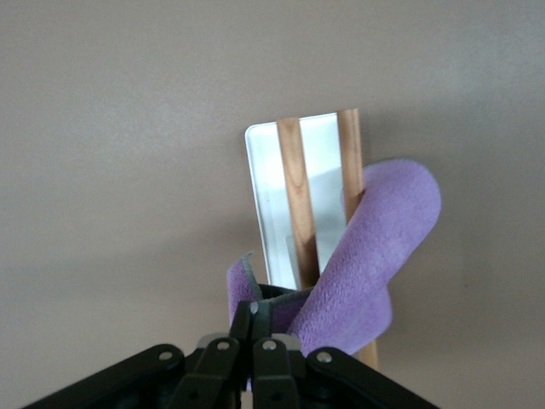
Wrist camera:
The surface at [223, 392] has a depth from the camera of 91 millimetres.
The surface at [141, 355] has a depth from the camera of 109 millimetres.
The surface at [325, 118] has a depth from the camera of 316 millimetres.
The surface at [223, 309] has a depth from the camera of 371 millimetres.
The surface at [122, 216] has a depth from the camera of 345 millimetres.
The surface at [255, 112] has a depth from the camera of 322 millimetres.
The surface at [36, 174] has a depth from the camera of 334 millimetres.
